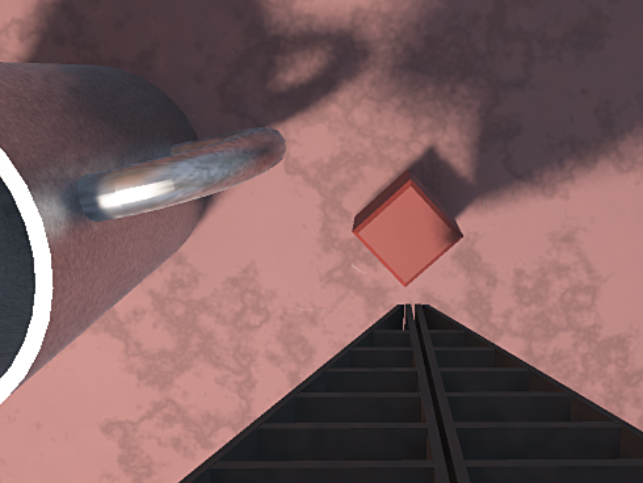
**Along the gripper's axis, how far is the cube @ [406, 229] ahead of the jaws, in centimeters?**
Approximately 4.2 centimeters

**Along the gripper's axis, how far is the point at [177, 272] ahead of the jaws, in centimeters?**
Approximately 6.8 centimeters

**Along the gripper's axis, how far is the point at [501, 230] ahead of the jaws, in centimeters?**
Approximately 6.6 centimeters

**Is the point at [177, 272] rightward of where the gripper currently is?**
Nope

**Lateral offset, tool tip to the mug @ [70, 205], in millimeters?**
Left: 68 millimeters

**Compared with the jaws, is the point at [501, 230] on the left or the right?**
Right

